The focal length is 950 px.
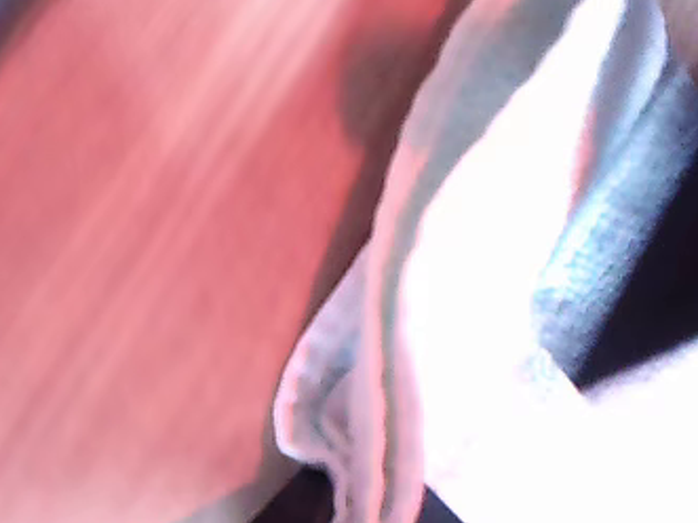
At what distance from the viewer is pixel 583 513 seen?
0.472ft

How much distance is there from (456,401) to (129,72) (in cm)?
6.4

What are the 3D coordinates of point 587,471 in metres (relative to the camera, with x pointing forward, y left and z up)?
(0.144, -0.036, -0.032)

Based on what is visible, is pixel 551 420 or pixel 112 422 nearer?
pixel 112 422

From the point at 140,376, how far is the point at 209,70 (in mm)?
39

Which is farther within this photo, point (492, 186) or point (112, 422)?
point (492, 186)

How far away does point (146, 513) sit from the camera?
120 mm

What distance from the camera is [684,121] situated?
140 mm

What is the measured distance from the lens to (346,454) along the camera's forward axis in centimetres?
12.4

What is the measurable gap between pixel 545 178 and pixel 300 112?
3.8cm

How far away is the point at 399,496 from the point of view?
114mm

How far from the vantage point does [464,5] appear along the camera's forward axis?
0.144 metres

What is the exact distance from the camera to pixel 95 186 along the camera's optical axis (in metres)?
0.112

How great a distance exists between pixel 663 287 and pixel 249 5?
65mm

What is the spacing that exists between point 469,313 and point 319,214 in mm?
27

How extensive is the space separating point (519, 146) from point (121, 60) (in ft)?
0.191

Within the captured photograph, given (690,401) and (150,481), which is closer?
(150,481)

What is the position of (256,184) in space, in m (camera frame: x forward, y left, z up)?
(0.125, 0.012, 0.010)

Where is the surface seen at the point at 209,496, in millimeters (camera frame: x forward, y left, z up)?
(125, 18, -31)

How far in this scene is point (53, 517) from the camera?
11.2 centimetres

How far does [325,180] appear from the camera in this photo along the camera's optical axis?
0.432 ft
